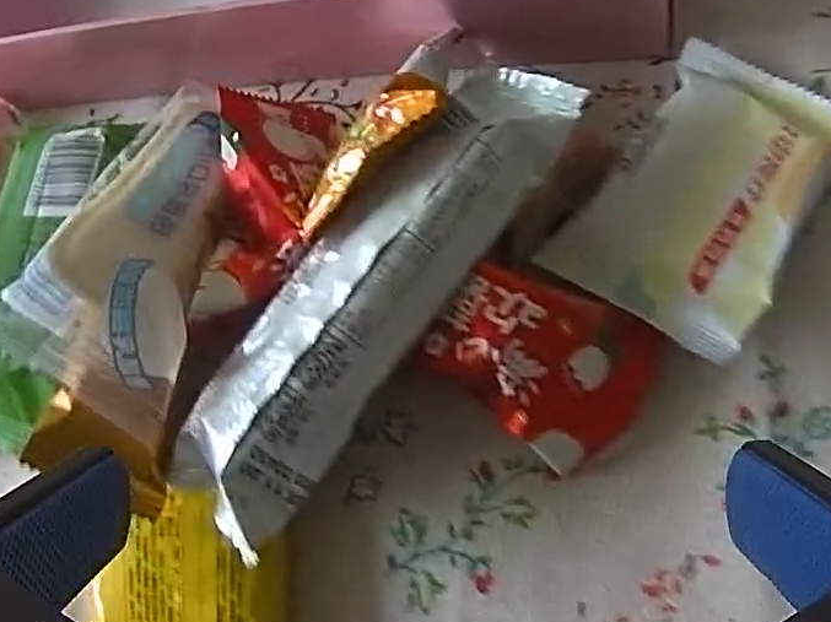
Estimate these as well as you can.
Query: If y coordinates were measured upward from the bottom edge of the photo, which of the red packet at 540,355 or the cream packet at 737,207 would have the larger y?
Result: The cream packet.
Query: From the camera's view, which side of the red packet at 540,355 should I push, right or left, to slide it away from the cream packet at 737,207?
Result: Right.
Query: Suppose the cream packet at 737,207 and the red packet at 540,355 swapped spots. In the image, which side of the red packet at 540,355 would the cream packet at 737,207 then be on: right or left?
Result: Left.
